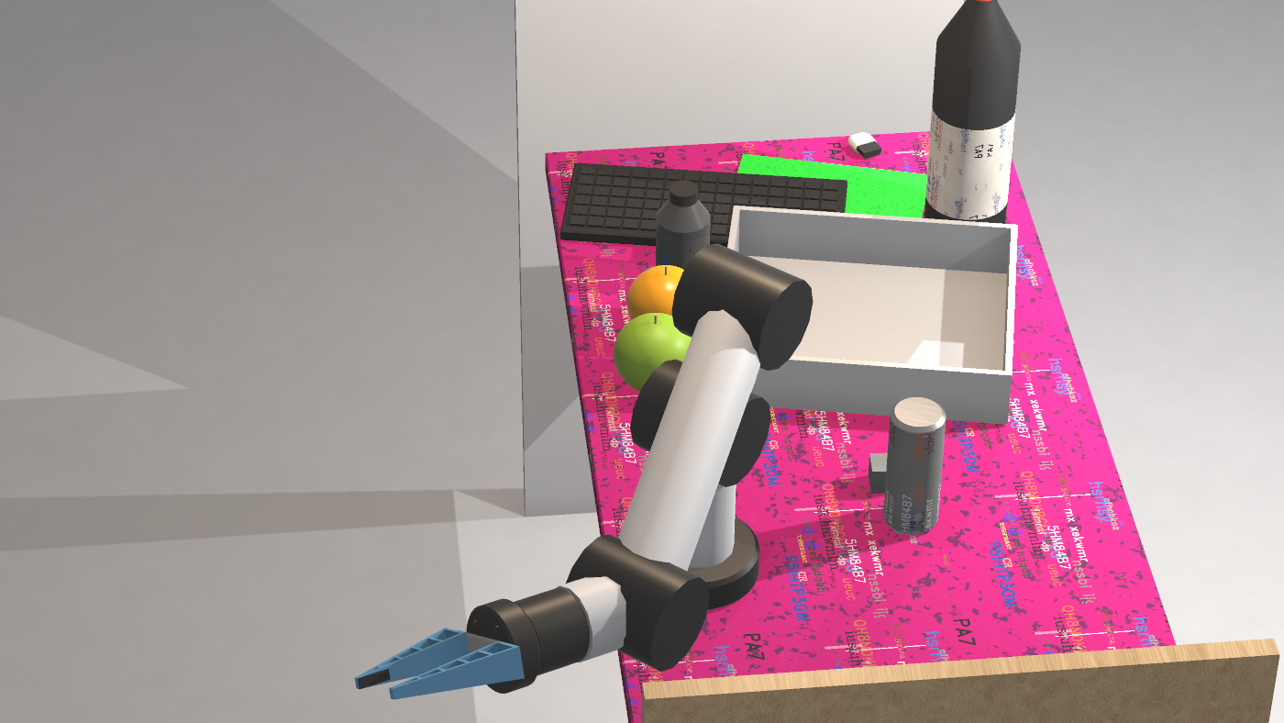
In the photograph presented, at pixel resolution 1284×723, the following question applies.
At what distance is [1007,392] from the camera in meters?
3.444

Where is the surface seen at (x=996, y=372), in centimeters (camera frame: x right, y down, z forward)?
(35.2, 1.0, 343.4)

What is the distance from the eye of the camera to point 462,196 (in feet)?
16.805

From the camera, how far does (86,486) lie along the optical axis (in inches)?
180.82

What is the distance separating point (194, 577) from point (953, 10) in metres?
1.220

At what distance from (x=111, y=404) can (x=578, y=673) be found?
2.750 ft

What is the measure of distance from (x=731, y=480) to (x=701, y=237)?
48.9 cm

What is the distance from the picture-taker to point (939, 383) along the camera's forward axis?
3.446 m

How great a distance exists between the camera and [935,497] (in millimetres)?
3319

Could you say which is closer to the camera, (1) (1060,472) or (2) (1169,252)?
(1) (1060,472)

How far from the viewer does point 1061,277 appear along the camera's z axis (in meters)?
4.974

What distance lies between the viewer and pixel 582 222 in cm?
370.8

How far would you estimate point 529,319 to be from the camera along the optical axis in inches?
171.25

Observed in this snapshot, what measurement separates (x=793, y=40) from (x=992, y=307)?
2.101 feet

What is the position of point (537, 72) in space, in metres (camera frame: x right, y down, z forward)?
(-0.124, -0.345, 4.123)

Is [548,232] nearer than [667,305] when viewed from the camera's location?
No

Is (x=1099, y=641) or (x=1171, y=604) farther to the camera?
(x=1171, y=604)
